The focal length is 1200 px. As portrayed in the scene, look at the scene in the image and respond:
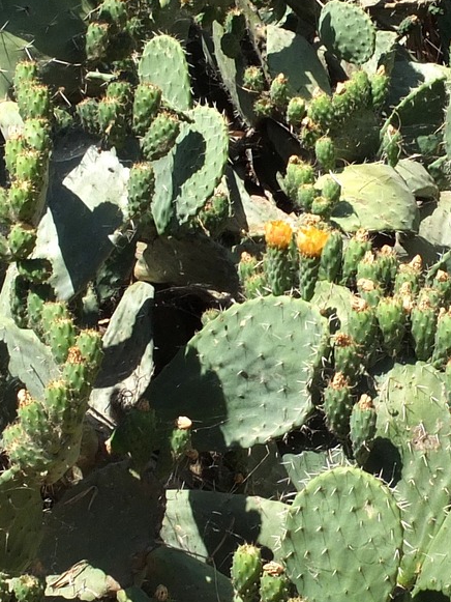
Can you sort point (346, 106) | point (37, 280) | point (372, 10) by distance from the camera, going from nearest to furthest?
1. point (37, 280)
2. point (346, 106)
3. point (372, 10)

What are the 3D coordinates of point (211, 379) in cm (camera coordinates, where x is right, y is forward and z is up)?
(-2, 194, -12)

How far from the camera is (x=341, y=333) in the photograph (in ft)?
6.31

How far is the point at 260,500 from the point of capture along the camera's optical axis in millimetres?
1908

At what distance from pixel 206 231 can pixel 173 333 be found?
1.13 ft

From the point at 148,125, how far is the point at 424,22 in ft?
4.82

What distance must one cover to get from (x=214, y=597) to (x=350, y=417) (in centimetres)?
34

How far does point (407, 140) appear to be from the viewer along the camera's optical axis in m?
2.47

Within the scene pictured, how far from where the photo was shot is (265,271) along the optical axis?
6.91 ft

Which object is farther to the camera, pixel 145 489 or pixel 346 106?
pixel 346 106

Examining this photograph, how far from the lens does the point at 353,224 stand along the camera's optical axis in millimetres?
2235

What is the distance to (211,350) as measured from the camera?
1943mm

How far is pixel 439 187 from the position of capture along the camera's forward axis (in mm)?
2458

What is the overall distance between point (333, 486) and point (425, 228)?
88 cm

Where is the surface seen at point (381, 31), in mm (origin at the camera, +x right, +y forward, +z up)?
(359, 2712, 620)

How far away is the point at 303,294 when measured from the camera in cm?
211

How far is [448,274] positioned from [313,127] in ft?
1.38

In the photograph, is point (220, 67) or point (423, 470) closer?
point (423, 470)

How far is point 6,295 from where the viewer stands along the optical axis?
1.84 metres

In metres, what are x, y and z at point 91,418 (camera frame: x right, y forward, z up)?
(-0.22, 2.05, -0.19)

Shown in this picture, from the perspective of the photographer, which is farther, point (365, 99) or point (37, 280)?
point (365, 99)

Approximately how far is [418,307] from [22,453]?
2.45 ft

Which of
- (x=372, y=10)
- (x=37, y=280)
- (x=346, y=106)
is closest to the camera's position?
(x=37, y=280)
